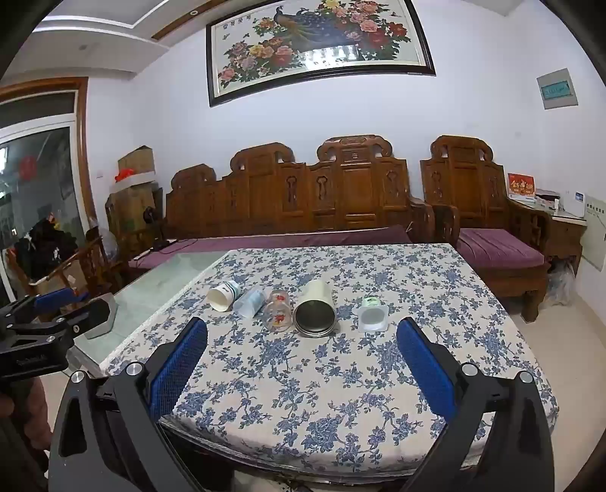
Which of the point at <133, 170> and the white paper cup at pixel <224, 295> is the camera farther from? The point at <133, 170> is further away.
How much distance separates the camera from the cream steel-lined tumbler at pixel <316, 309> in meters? It's about 0.49 metres away.
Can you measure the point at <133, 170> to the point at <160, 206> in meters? My estimate is 0.49 metres.
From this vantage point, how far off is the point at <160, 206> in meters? Depth: 2.03 metres.
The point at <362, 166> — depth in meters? Roughly 1.47 metres.
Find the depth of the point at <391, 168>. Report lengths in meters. The depth is 1.42 metres.
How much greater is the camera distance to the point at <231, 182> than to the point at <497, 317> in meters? About 1.36 metres.
